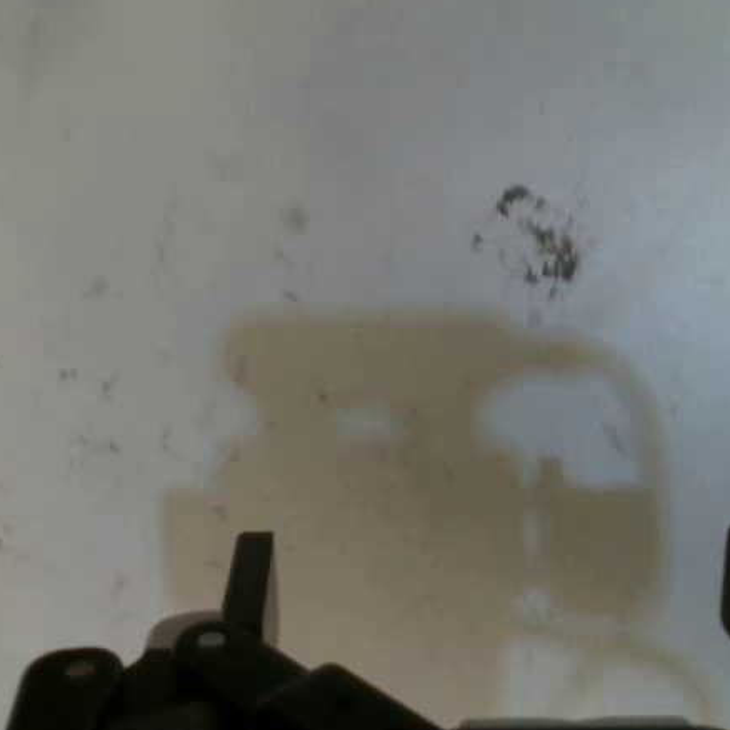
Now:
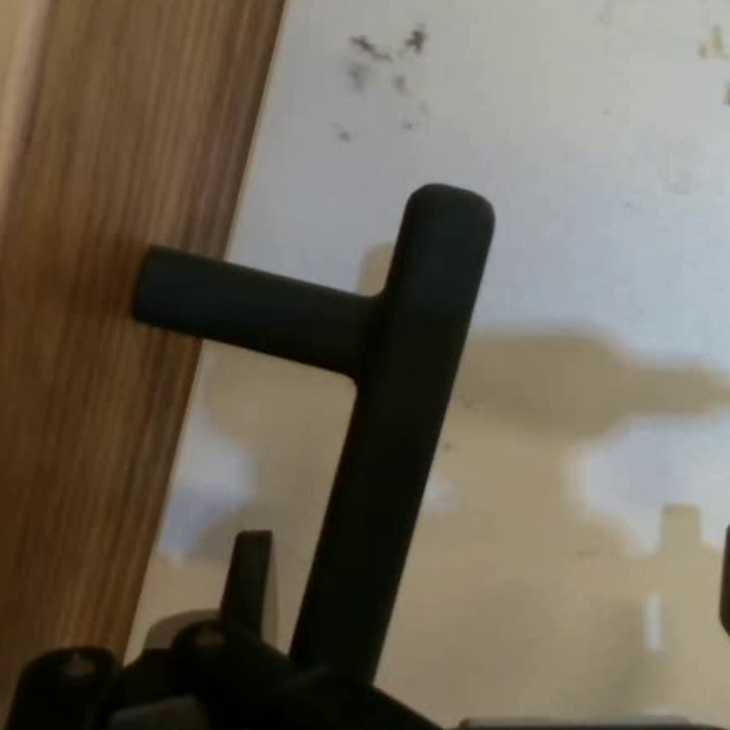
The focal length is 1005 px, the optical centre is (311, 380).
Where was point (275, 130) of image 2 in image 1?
out of view
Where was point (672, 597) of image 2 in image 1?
out of view
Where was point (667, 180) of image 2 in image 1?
out of view
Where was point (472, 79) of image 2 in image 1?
out of view
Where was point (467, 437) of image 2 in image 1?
out of view
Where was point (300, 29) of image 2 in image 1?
out of view
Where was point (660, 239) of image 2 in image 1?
out of view
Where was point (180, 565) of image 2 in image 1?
out of view
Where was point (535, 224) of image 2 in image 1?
out of view
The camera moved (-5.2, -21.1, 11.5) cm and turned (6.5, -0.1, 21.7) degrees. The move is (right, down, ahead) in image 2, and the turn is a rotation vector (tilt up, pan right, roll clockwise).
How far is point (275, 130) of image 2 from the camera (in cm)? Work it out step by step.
Match in image 1: out of view, so can't triangulate
Depth: about 23.2 cm
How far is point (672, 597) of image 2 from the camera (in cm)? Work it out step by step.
Match in image 1: out of view, so can't triangulate
Depth: about 22.1 cm
